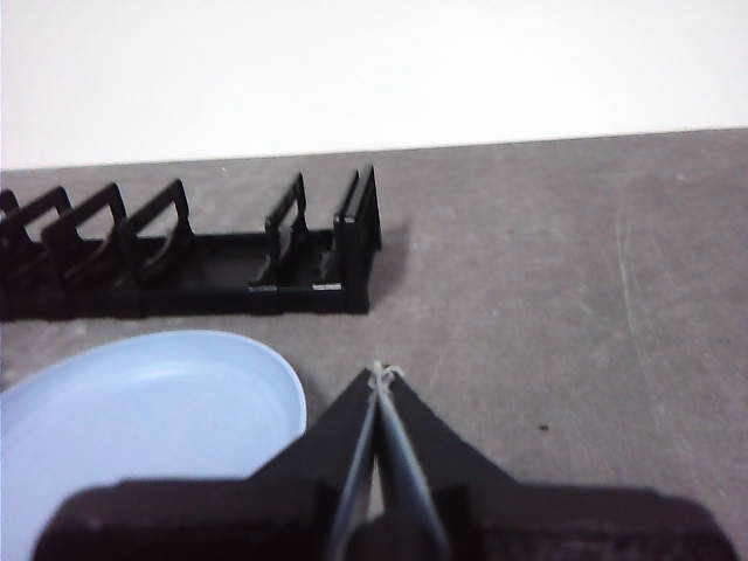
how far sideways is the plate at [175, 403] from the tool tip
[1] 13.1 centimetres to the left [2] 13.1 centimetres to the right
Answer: 1
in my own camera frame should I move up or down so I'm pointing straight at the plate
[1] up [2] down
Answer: 2
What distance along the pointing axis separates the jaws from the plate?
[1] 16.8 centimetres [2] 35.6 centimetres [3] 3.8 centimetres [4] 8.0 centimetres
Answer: 1
